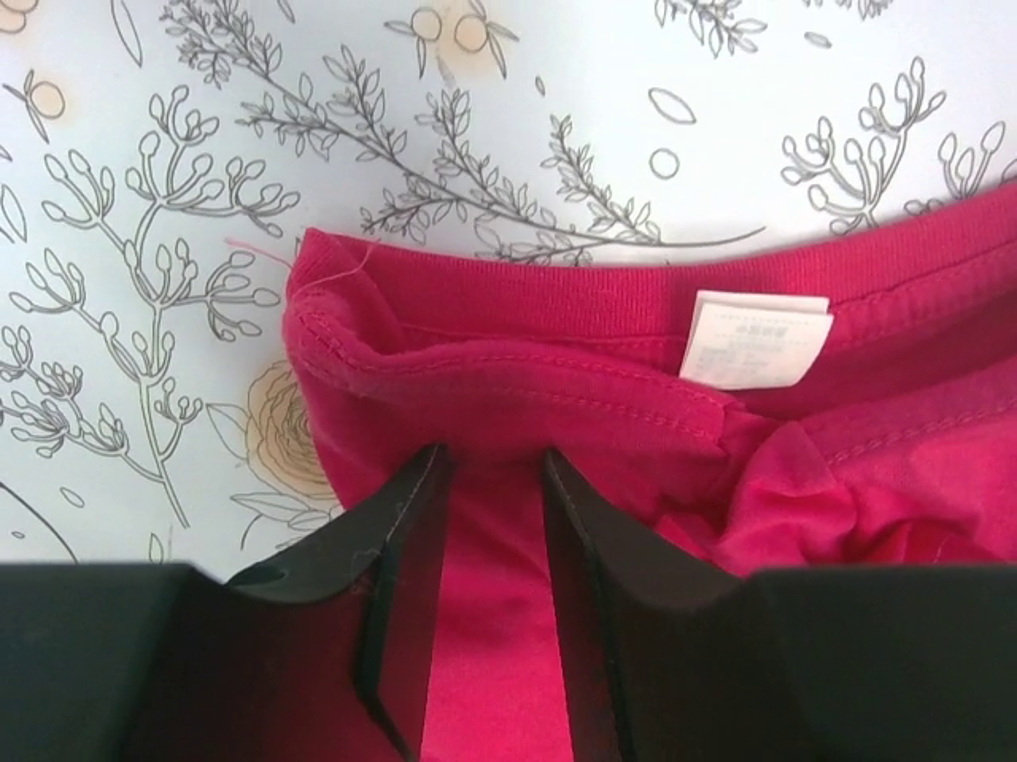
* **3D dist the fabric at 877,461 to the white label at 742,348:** 4 cm
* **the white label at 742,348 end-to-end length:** 3 cm
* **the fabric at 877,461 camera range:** 13 cm
